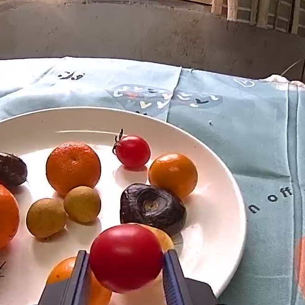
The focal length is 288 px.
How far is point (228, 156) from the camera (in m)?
0.277
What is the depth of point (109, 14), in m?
0.880
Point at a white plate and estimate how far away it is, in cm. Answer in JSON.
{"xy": [221, 180], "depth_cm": 22.3}
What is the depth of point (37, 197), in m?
0.232
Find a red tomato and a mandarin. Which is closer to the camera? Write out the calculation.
Red tomato: pixel (126, 257), depth ≈ 11.0 cm
Mandarin: pixel (73, 168), depth ≈ 21.7 cm
Depths: 11.0 < 21.7
Closer to the camera: red tomato
